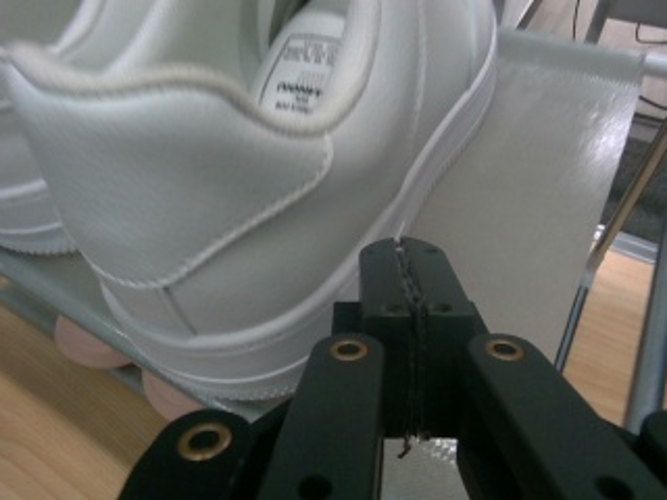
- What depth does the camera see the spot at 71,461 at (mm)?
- 328 mm
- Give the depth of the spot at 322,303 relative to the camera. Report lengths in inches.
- 4.3 in
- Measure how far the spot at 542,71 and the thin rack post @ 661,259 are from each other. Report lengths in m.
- 0.132 m
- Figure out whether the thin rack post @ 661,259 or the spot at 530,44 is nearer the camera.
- The thin rack post @ 661,259
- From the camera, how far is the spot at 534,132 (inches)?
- 8.5 in
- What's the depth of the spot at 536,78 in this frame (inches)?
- 9.5 in
